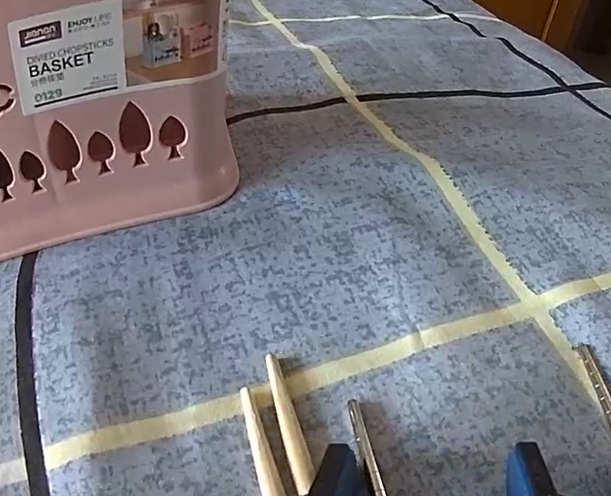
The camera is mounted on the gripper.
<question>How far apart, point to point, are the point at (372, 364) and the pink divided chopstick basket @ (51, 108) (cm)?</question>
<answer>13.7 cm</answer>
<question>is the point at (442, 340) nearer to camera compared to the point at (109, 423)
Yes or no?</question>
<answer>no</answer>
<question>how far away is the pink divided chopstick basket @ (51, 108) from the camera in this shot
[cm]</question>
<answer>15.4 cm</answer>
